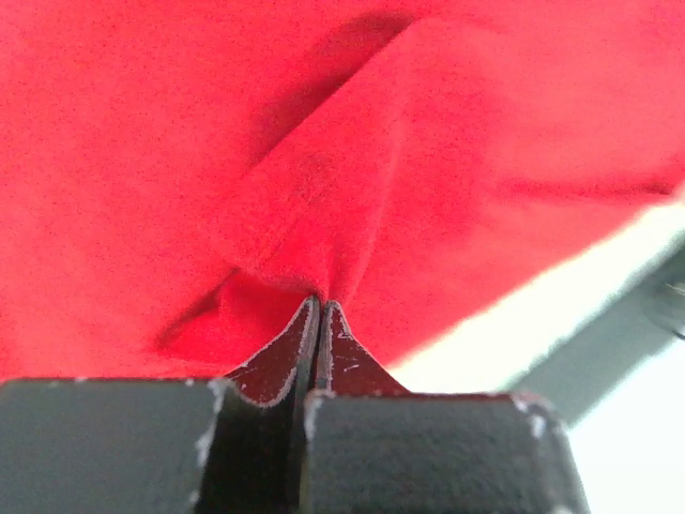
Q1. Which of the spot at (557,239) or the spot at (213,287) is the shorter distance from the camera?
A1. Of the spot at (213,287) and the spot at (557,239), the one nearer the lens is the spot at (213,287).

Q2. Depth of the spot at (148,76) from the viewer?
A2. From the lens, the spot at (148,76) is about 0.172 metres away.

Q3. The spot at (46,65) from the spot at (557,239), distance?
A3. A string stretched from the spot at (46,65) to the spot at (557,239) would measure 0.290 metres.

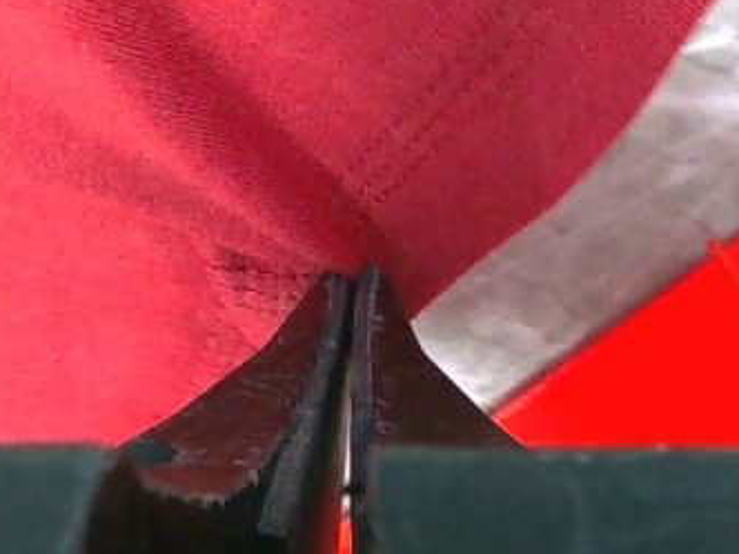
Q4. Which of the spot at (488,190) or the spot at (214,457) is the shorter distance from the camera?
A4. Of the spot at (214,457) and the spot at (488,190), the one nearer the lens is the spot at (214,457).

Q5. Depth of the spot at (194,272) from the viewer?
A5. From the lens, the spot at (194,272) is about 0.149 metres away.

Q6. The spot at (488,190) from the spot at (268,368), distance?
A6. A string stretched from the spot at (488,190) to the spot at (268,368) would measure 0.052 metres.

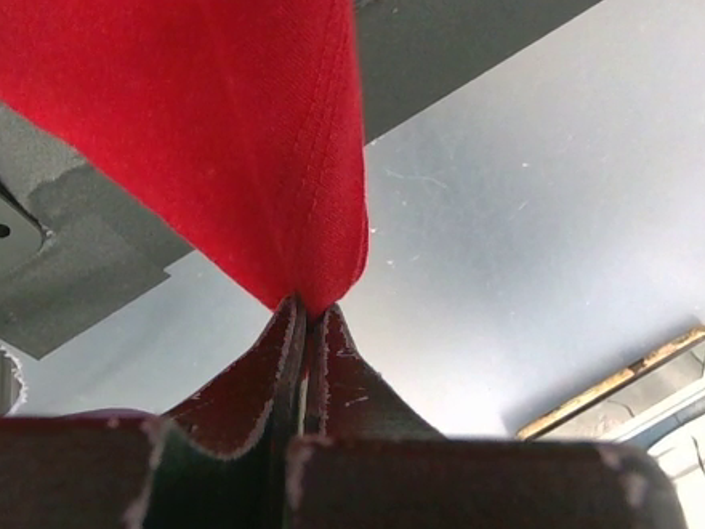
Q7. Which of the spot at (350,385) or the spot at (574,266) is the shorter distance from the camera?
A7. Of the spot at (574,266) and the spot at (350,385), the one nearer the lens is the spot at (350,385).

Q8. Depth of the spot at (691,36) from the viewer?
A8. From the lens, the spot at (691,36) is about 0.264 metres away.

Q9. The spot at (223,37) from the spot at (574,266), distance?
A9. A string stretched from the spot at (223,37) to the spot at (574,266) would measure 0.259 metres.

